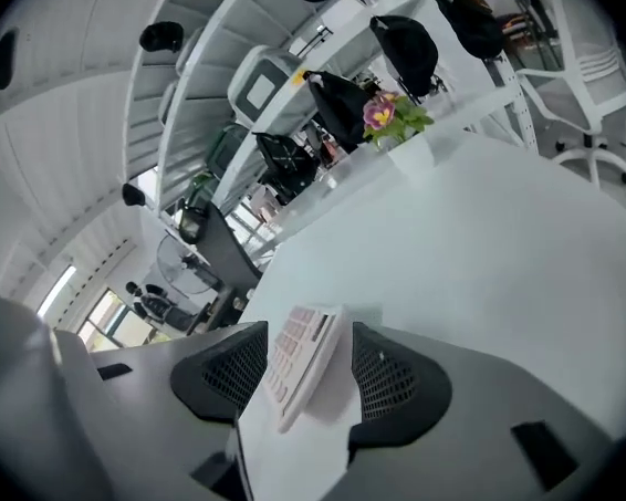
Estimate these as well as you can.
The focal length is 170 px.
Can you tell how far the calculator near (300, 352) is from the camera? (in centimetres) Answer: 17.1 cm
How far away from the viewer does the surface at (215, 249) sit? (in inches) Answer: 32.0 in
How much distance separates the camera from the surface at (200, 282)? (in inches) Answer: 132.4 in
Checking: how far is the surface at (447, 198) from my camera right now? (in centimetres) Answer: 18.3 cm
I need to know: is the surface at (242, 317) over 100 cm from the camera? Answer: No
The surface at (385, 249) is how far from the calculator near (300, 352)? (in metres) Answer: 0.168 m
